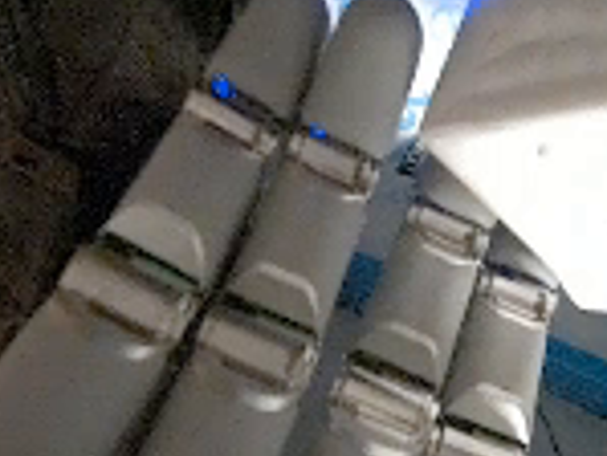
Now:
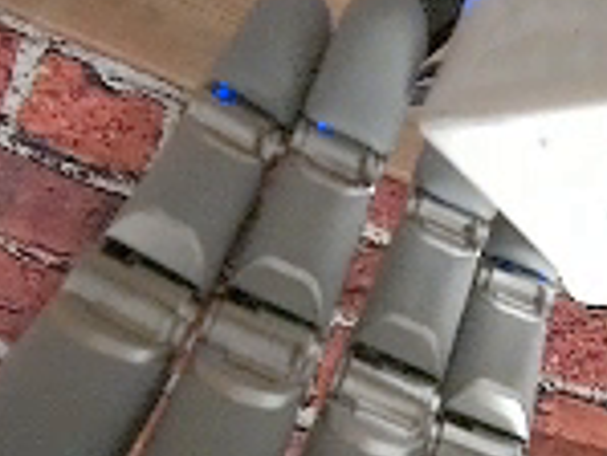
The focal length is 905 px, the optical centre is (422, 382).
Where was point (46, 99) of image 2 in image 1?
out of view
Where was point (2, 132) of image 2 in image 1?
out of view
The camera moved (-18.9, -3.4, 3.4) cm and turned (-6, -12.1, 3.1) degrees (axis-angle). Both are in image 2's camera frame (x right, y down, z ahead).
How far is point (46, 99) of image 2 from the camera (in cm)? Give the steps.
Same point in image 1: out of view, so can't triangulate
Depth ~ 63.2 cm
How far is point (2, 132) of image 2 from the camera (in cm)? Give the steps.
Same point in image 1: out of view, so can't triangulate
Depth ~ 62.5 cm
